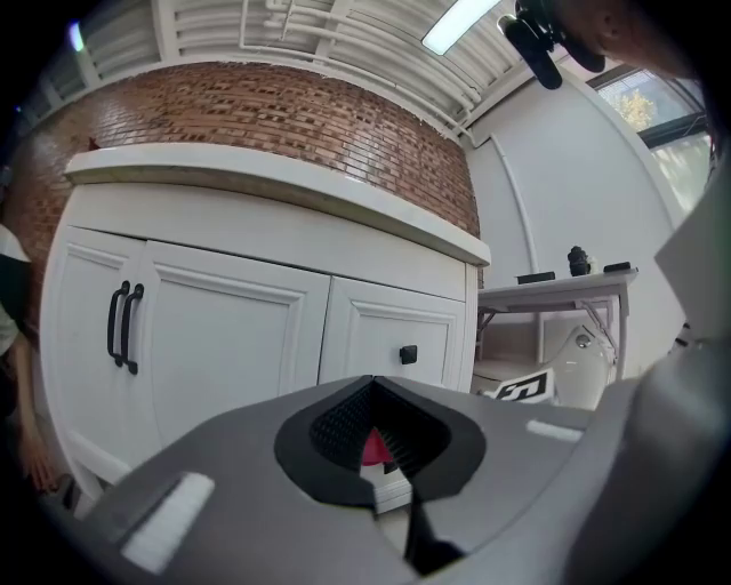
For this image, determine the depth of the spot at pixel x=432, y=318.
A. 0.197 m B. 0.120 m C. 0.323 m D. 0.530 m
C

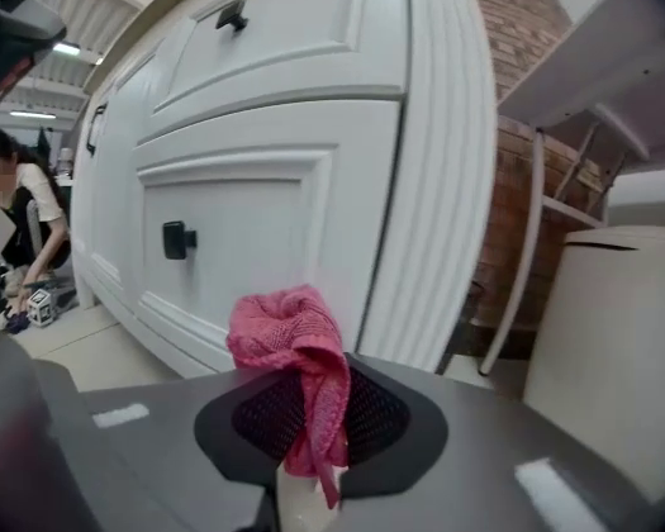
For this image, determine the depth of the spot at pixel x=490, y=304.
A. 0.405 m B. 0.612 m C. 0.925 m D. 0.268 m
B

